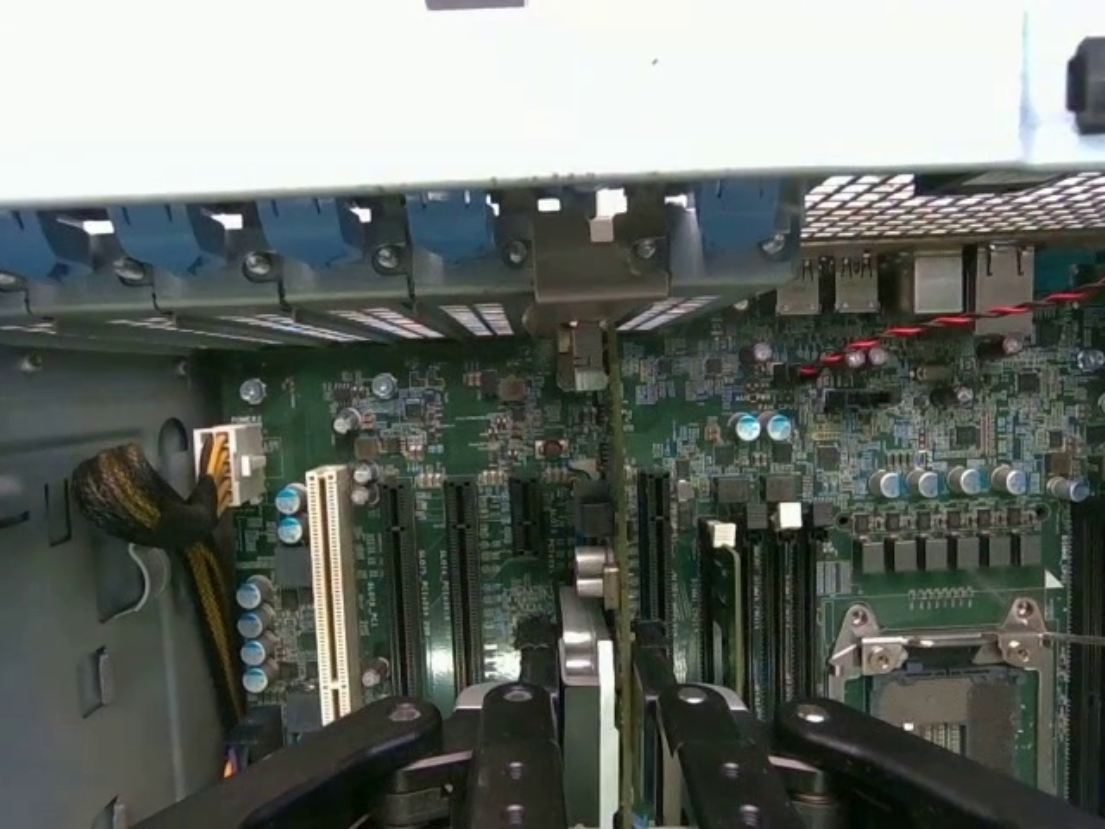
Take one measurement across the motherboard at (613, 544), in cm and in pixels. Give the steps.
Real span ≈ 27.2 cm
Opposite edges: (237, 540), (1069, 549)
Apparent span = √((1069 - 237)² + (549 - 540)²) = 832 px
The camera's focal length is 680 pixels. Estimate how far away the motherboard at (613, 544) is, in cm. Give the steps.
Depth = focal length · real span / apparent span = 680 · 27.2 / 832 = 22.2 cm
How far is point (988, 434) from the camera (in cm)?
22.0
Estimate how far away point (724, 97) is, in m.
0.066
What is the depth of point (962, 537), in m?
0.216
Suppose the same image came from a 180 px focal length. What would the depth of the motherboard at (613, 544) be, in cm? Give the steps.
Depth = focal length · real span / apparent span = 180 · 27.2 / 832 = 5.9 cm
